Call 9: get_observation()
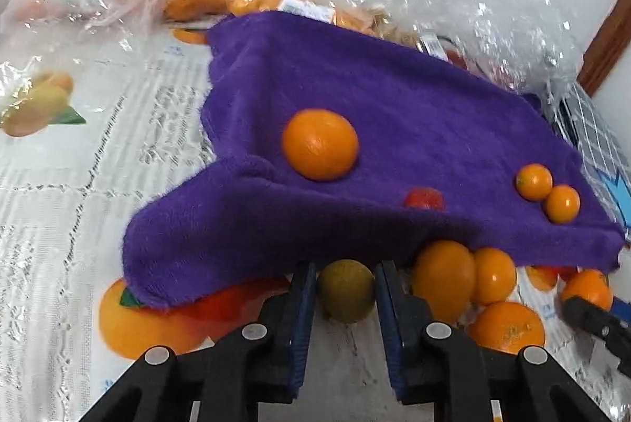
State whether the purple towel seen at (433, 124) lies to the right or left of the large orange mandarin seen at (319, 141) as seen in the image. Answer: Right.
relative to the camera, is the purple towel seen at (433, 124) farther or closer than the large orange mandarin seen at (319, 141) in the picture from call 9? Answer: Farther.
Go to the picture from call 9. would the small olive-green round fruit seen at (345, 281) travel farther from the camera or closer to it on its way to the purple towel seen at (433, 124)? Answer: Farther.
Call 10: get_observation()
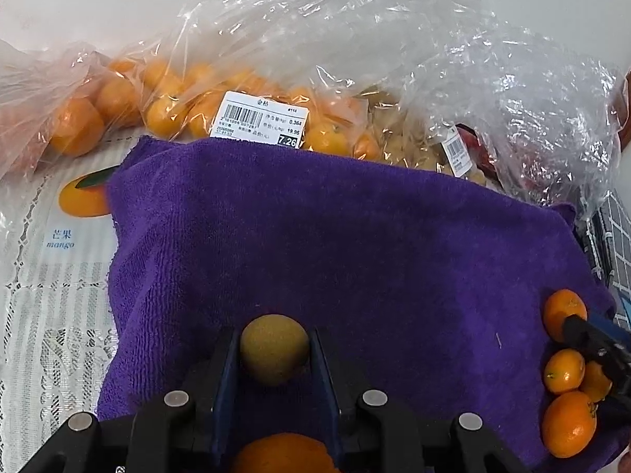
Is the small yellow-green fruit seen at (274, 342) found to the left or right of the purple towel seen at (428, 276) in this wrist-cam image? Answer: Left.
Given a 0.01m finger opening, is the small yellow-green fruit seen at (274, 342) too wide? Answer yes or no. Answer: Yes.
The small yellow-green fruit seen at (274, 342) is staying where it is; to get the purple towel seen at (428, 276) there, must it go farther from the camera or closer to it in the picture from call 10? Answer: Closer.
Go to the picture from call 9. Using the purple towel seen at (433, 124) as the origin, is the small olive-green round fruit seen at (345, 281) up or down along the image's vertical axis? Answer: Down.
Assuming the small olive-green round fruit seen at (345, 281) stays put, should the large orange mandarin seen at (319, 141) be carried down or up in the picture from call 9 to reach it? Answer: Down.
